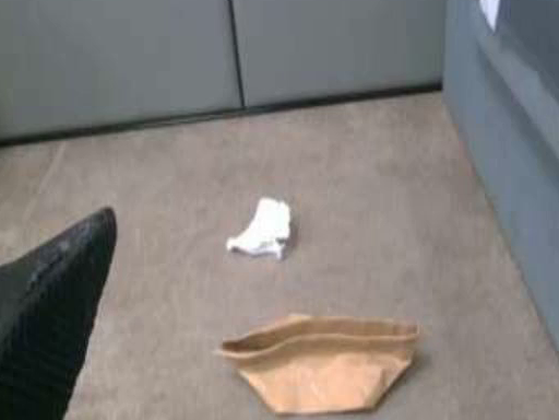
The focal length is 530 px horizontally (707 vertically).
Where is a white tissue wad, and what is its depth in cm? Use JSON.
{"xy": [266, 234], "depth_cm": 80.8}
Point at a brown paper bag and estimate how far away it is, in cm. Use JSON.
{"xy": [310, 365], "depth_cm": 60.8}
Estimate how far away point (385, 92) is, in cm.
114.3
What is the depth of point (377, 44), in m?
1.097
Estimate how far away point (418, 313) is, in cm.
68.0
